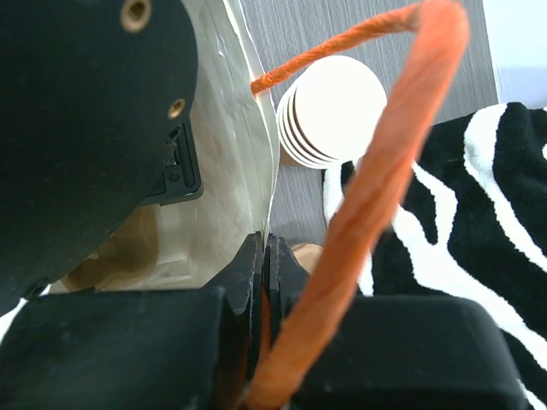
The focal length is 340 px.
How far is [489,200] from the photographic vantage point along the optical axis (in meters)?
0.332

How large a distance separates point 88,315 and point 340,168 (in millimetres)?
407

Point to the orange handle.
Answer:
[375,188]

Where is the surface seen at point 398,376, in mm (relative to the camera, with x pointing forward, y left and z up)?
(30, -11, -16)

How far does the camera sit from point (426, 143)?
378 millimetres

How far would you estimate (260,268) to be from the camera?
0.107m

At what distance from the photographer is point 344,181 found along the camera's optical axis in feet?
1.388

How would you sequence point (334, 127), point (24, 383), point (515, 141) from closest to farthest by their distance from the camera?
point (24, 383) < point (334, 127) < point (515, 141)

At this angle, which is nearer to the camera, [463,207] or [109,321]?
[109,321]

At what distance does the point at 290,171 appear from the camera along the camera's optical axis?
0.419m

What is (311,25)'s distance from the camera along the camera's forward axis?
0.428 meters

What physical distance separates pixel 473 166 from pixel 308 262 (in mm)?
200

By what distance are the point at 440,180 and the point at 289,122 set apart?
0.607 feet

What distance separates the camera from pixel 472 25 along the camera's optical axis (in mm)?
516

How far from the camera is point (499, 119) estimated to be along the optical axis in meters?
0.324

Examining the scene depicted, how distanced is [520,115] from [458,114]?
0.658 feet

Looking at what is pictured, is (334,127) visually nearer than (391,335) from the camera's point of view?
No

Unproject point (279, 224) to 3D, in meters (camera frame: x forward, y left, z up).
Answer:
(0.415, -0.006, -0.024)
